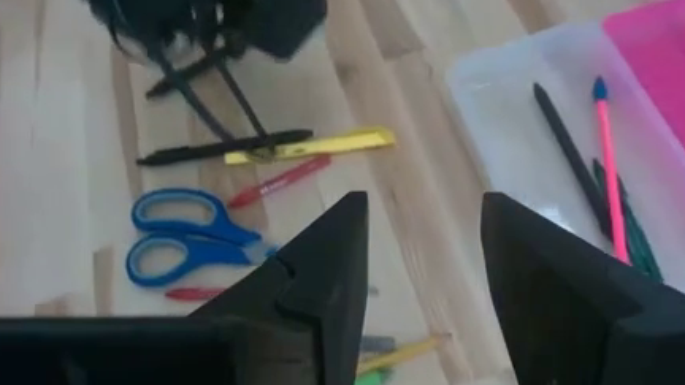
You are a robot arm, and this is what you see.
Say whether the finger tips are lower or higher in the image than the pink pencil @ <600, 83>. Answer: lower
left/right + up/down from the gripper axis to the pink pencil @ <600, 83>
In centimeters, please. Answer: 17.1 right, 6.1 down
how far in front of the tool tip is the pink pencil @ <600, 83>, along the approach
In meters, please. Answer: 0.309
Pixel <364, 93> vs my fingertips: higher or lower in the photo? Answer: higher
